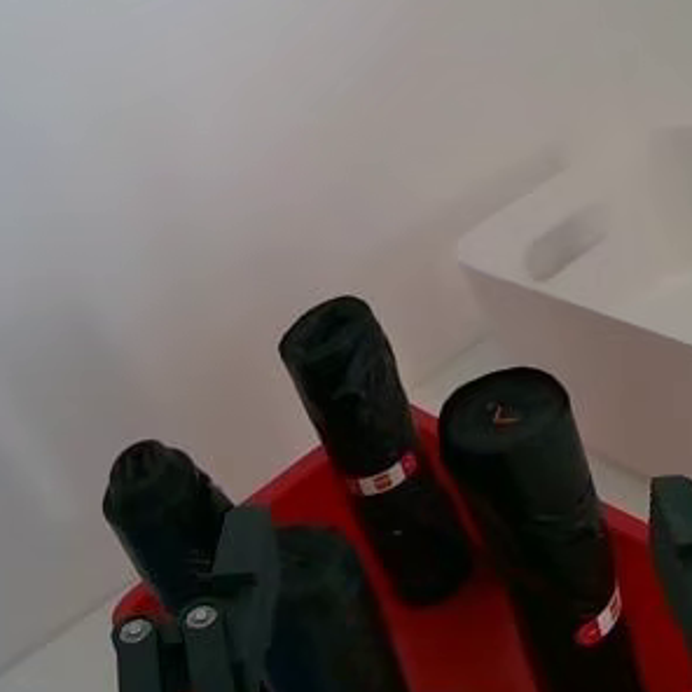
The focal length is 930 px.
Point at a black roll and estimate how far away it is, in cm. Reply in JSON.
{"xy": [510, 443], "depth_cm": 29.9}
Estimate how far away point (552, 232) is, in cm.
59.0
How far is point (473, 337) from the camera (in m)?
0.65
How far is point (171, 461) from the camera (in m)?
0.35
